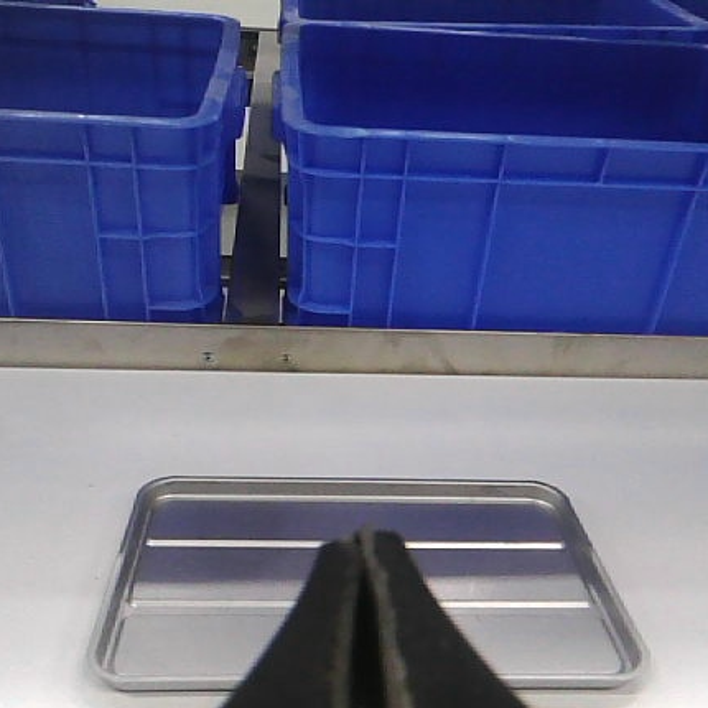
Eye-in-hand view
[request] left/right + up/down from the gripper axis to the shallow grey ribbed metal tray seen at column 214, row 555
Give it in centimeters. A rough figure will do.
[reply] left by 7 centimetres, then down by 15 centimetres
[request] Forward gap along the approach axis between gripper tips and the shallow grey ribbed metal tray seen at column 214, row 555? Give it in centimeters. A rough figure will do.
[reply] 25 centimetres
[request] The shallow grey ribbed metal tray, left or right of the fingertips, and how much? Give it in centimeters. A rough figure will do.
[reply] left by 7 centimetres
